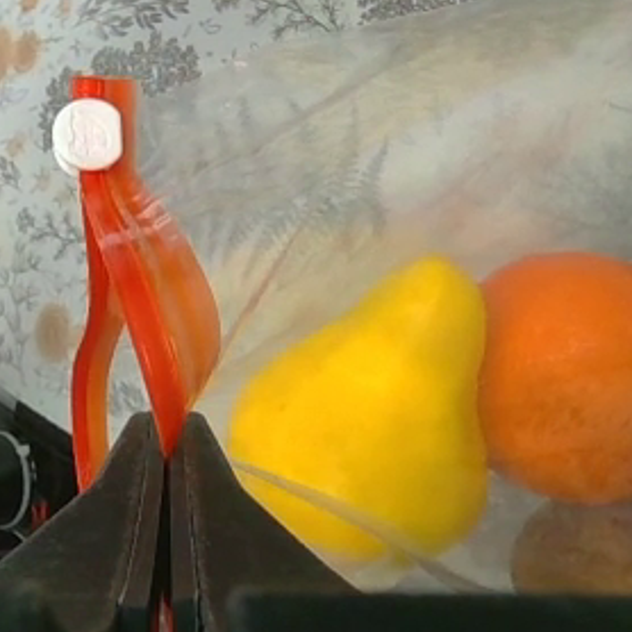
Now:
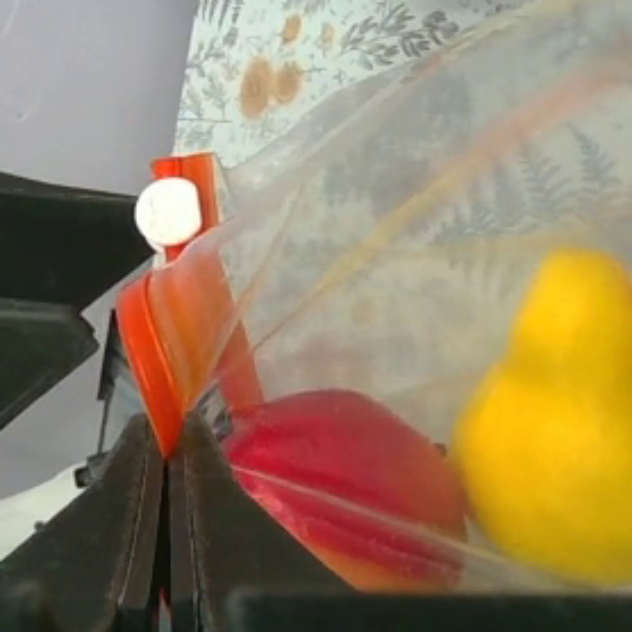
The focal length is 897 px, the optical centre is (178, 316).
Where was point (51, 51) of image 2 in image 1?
out of view
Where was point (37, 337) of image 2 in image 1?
moved
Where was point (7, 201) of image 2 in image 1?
moved
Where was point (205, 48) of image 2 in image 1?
out of view
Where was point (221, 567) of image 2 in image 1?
on the gripper
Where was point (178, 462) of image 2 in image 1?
on the gripper
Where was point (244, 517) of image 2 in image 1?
on the gripper
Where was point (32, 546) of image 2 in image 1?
on the gripper
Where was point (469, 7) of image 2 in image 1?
out of view
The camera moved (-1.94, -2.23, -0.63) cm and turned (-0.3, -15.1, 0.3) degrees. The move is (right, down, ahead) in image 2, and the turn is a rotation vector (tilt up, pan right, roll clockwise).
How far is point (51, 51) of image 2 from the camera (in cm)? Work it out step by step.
In image 1: out of view, so can't triangulate
Depth: about 76.7 cm
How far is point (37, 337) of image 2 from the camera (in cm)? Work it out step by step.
In image 1: it moved, so can't triangulate
Depth: about 20.8 cm
